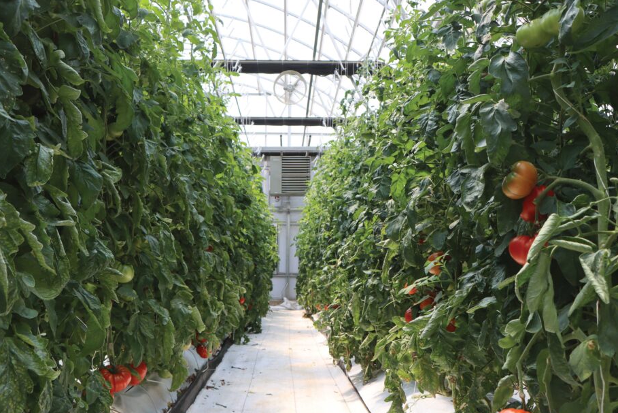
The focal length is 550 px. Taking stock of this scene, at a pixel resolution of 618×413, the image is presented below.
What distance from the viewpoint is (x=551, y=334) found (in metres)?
0.89

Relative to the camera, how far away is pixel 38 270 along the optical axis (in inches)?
32.5

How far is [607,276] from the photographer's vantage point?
799mm

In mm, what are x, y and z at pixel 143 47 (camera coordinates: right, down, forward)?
(-489, -469, 1610)

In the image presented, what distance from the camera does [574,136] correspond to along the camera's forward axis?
3.77 ft

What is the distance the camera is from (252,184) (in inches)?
203

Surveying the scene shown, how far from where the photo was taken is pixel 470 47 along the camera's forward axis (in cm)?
139

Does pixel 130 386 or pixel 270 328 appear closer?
pixel 130 386

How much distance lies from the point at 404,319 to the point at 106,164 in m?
1.28

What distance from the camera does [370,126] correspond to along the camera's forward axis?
300cm

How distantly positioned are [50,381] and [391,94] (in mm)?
1884

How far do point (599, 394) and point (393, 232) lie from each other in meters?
0.91

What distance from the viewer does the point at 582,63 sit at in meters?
1.09

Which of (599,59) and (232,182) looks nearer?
(599,59)

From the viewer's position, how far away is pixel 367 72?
3089 millimetres

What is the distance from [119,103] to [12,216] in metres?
0.54

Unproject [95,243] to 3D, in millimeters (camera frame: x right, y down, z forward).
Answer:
(-427, 75, 1085)

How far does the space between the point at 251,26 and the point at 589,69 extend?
7.16m

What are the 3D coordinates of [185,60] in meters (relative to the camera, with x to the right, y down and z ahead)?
(-0.52, -0.62, 2.32)

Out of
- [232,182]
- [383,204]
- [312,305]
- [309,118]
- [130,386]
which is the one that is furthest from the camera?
[309,118]

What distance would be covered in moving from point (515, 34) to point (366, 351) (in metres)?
2.52

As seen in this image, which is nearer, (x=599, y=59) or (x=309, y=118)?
(x=599, y=59)

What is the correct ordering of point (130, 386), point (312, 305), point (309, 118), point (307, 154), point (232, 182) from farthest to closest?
point (307, 154)
point (309, 118)
point (312, 305)
point (232, 182)
point (130, 386)
